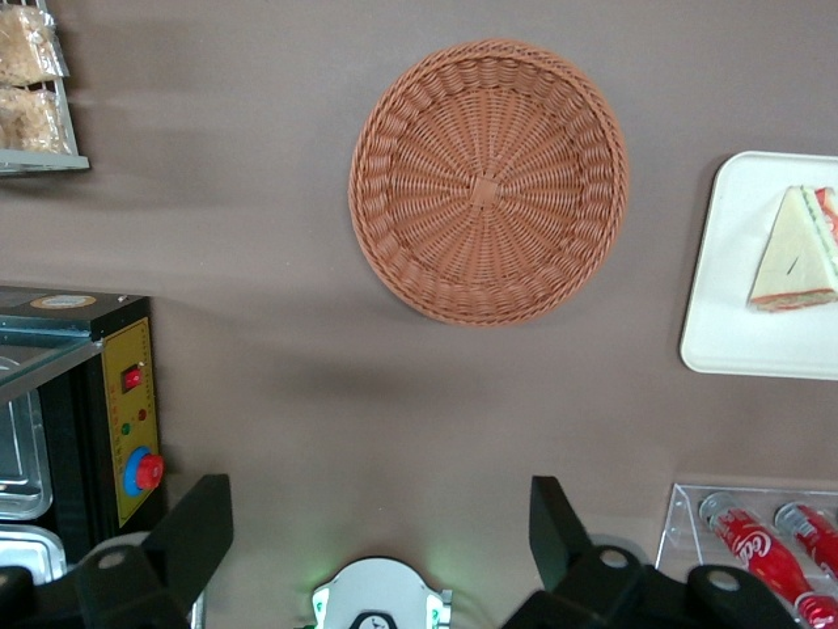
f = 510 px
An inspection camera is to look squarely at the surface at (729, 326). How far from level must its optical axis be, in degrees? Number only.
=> 89
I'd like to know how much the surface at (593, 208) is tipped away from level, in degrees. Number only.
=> 59
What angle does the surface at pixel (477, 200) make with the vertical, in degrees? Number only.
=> 88
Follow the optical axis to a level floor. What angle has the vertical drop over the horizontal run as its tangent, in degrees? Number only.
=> 75
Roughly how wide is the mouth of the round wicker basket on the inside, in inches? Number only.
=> 10.8
